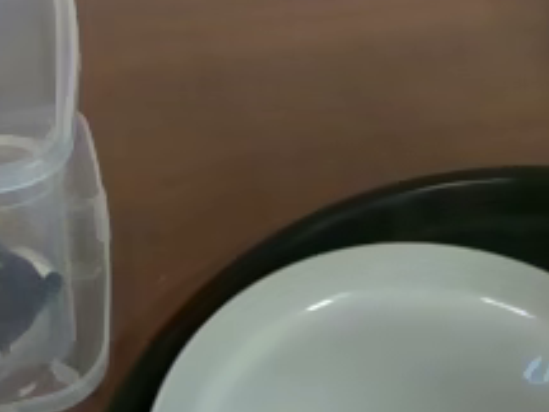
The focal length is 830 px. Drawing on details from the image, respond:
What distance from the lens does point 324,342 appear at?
1.060 ft

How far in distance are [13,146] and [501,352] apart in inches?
10.06

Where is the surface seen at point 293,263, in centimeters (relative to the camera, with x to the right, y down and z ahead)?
(0.8, 2.2, 32.9)

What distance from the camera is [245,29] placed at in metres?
0.539

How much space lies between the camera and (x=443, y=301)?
1.093 ft

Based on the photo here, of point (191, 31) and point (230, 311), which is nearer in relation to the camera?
point (230, 311)

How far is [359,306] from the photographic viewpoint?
33.1cm

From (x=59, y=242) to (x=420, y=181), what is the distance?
0.554 ft

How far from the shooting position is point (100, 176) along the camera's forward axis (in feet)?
1.356

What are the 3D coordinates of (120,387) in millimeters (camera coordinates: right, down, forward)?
(-52, 61, 294)

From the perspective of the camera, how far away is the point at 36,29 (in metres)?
0.398

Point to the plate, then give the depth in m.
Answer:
[433, 410], 0.303 m

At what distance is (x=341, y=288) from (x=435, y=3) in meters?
0.306

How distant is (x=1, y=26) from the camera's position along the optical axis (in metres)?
0.400

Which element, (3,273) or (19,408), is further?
(19,408)

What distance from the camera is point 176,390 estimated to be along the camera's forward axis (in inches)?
11.34

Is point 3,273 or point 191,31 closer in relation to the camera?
point 3,273

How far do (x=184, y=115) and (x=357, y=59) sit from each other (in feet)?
0.390
